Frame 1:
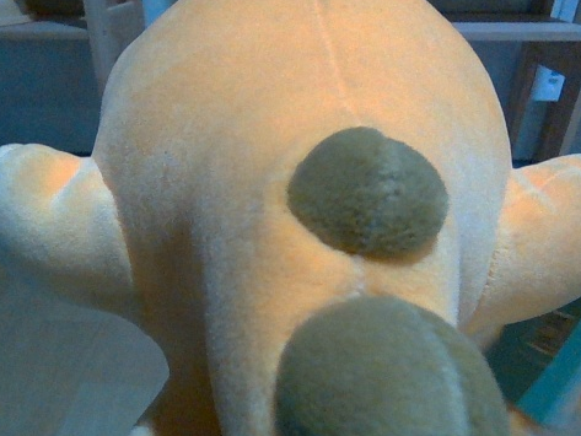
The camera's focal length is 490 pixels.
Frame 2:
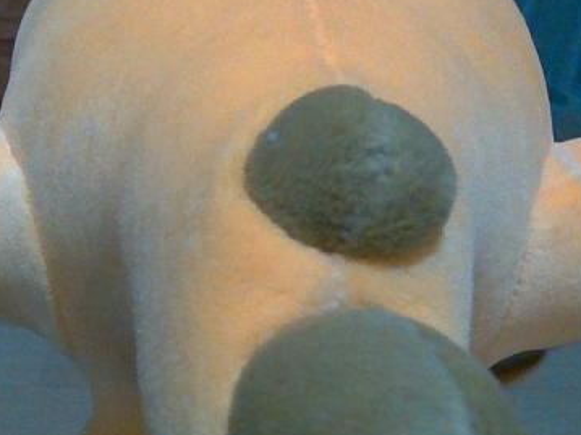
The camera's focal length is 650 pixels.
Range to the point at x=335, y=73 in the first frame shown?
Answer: 9.1 cm
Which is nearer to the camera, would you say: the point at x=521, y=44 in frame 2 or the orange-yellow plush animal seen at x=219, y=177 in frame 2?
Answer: the orange-yellow plush animal seen at x=219, y=177 in frame 2
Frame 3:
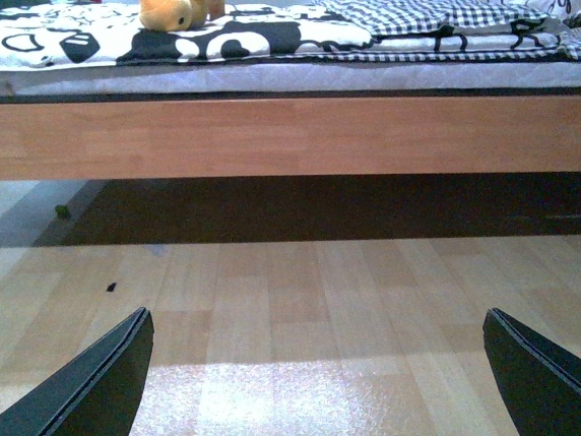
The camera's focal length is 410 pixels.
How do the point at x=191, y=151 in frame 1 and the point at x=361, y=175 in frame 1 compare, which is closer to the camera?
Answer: the point at x=361, y=175 in frame 1
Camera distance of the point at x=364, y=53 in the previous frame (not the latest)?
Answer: 8.6 cm
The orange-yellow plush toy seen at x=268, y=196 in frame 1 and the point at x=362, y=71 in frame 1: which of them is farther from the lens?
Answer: the point at x=362, y=71 in frame 1
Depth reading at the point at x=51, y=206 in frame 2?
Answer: 10.3 cm
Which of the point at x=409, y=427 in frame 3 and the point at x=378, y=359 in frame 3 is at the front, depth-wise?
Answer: the point at x=409, y=427 in frame 3
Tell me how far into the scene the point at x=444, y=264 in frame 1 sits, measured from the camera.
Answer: 6.8 cm
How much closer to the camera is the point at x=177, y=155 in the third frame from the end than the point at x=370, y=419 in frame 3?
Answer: 55.3 cm
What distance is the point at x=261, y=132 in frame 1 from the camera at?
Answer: 8.1 cm
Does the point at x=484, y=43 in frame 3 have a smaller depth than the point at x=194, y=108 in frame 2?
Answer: no
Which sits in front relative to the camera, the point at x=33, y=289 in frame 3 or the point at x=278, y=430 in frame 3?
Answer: the point at x=278, y=430 in frame 3
